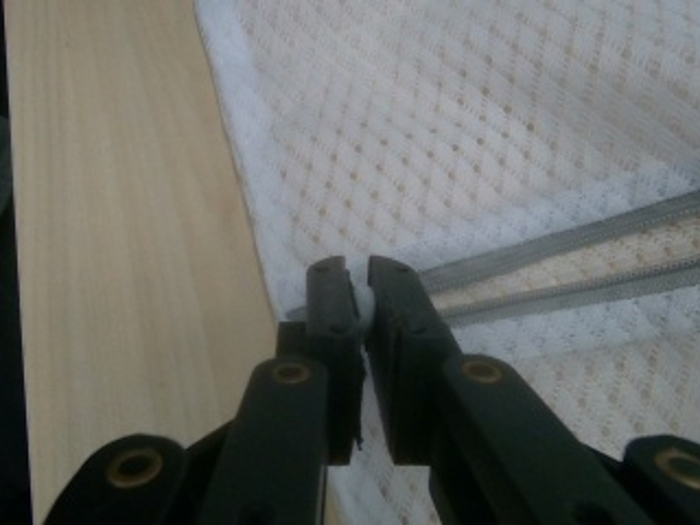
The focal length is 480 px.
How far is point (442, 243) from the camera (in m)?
0.12
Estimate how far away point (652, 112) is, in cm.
12.0
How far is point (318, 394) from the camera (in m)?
0.06
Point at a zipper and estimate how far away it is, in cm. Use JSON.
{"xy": [604, 257], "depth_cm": 11.6}
